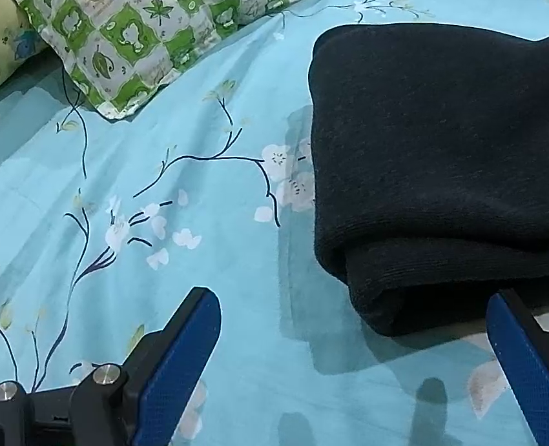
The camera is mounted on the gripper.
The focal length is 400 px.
Between point (454, 33) and point (393, 184), the more distant from the lens is point (454, 33).
The distance between the lens and point (479, 124) is 6 inches.
Measured from the camera, point (474, 131) is 6 inches away.
Relative to the camera, point (469, 90) sits at a depth of 7 inches.
When point (509, 109) and point (176, 290) are compared by camera distance, the farther is point (176, 290).
The distance of point (454, 33) from point (474, 131) is about 3 inches.
